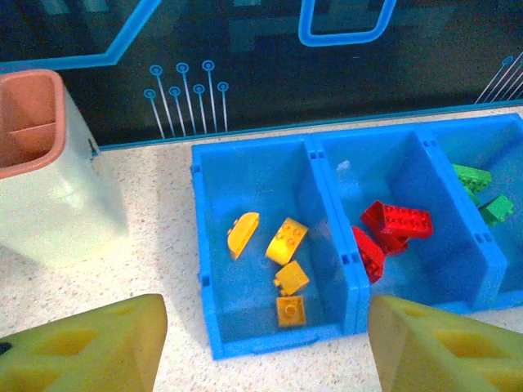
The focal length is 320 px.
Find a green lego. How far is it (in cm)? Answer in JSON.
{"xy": [496, 210], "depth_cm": 39.0}
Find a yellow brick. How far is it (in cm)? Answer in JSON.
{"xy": [291, 233], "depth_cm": 41.6}
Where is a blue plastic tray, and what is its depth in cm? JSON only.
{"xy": [319, 179], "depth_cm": 37.8}
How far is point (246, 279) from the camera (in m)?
0.420
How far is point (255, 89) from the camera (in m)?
0.509
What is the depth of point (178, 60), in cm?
44.2
